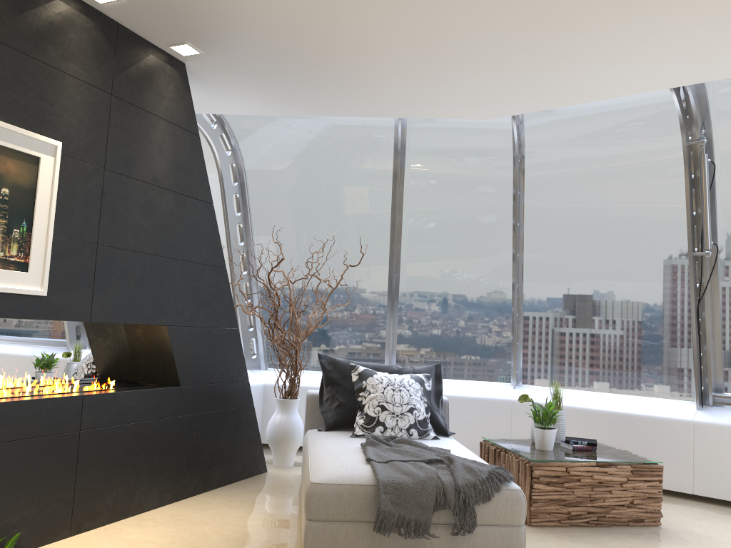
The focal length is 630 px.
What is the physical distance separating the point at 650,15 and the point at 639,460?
2.82 metres

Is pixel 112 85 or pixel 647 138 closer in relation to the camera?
pixel 112 85

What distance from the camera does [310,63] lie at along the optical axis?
4.10 metres

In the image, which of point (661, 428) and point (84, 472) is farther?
point (661, 428)

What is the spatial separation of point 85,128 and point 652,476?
4155 millimetres

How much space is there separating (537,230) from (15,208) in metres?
4.49

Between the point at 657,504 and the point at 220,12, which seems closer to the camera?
the point at 220,12

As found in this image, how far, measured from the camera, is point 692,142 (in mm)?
4896

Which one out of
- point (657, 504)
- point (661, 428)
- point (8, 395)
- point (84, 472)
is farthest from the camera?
point (661, 428)

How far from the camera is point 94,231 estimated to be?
11.6 feet

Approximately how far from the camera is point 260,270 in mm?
6514

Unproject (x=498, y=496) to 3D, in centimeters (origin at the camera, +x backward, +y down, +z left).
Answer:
(-329, 116, -69)

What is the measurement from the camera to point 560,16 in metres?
3.34

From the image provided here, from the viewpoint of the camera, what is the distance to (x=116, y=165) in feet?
12.1

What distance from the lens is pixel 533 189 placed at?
19.8 feet

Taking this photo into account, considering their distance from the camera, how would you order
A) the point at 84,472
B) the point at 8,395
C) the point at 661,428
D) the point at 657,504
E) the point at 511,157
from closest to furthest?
the point at 8,395
the point at 84,472
the point at 657,504
the point at 661,428
the point at 511,157

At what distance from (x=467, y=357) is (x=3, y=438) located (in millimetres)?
4433

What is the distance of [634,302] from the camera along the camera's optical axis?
5.66m

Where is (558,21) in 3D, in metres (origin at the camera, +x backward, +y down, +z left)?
(-3.40, -1.35, -1.04)

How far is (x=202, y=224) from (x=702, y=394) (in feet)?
13.8

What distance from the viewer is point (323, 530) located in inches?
125

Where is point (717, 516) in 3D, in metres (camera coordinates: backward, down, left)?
(-4.56, 1.75, -2.53)

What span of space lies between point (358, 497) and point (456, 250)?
3.49m
